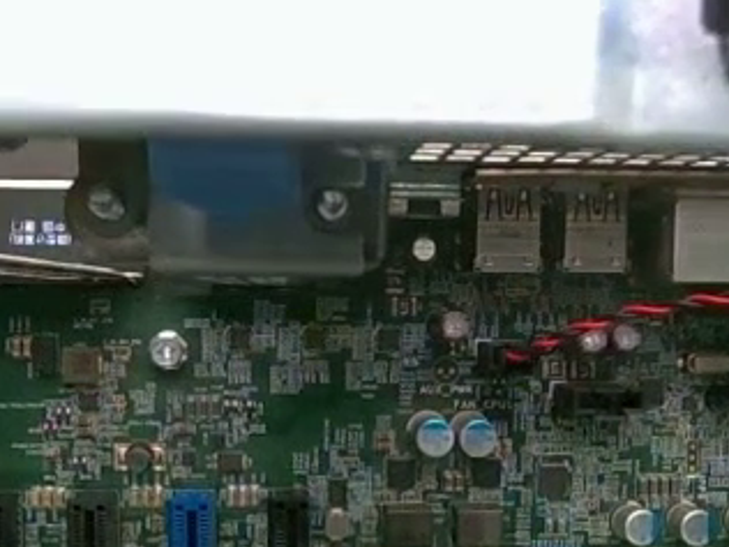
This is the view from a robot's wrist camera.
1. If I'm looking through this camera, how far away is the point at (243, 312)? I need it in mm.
That's 192 millimeters.
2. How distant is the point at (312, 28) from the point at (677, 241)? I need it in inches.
roughly 5.6 inches
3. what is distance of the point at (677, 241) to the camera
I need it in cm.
Roughly 17.2 centimeters.
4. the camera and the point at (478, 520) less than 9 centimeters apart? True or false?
false
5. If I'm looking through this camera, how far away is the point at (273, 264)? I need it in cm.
Around 8.5 centimeters.
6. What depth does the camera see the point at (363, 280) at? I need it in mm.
Looks like 195 millimeters.
